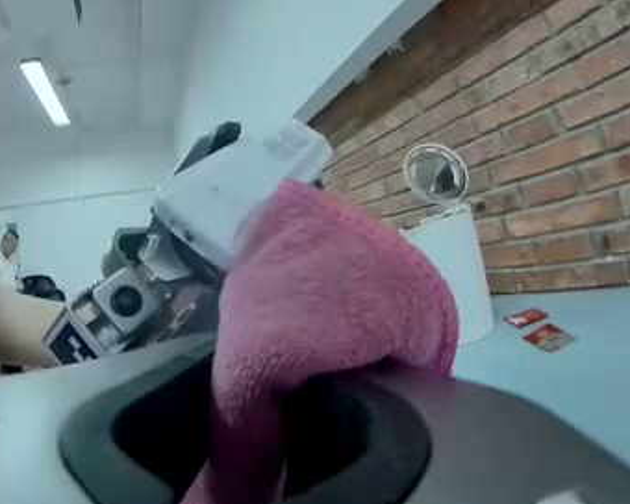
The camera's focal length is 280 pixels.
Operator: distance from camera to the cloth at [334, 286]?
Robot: 92 millimetres
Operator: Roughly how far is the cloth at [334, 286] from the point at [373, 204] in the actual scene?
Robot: 867 millimetres
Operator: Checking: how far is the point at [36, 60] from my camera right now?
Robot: 1374 millimetres
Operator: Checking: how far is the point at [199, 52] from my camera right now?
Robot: 1830 millimetres
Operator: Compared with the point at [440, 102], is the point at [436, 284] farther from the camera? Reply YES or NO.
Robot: NO
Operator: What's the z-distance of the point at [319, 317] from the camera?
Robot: 88 millimetres
